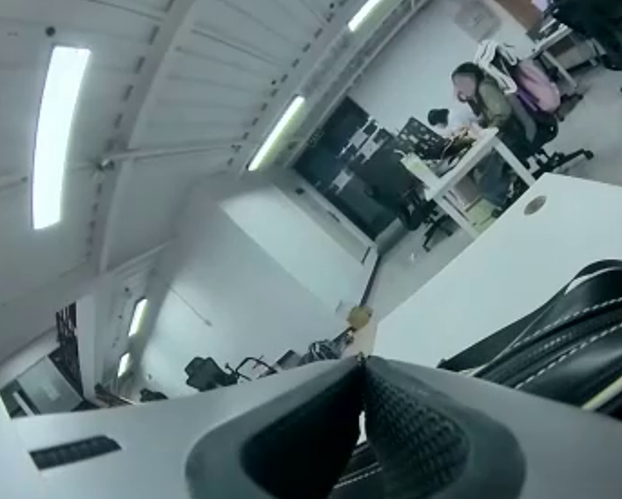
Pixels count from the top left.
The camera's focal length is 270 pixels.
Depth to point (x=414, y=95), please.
332.3 centimeters
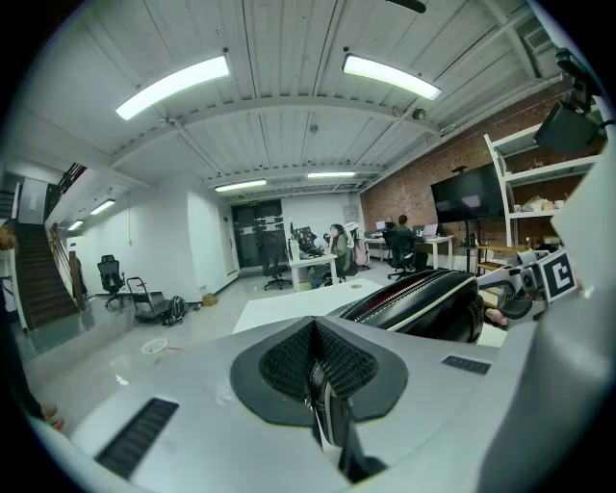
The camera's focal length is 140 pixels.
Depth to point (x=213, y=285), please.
263.7 centimeters
